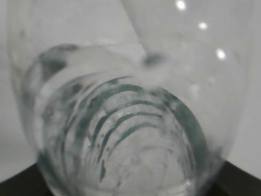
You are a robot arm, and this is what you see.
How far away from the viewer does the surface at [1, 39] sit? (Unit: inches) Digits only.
9.3
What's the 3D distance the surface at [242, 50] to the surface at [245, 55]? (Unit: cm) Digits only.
0.9
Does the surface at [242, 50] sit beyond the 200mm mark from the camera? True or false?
true
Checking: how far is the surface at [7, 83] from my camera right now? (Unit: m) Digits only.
0.211
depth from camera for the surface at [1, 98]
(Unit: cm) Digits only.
19.7
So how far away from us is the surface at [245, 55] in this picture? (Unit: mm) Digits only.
358
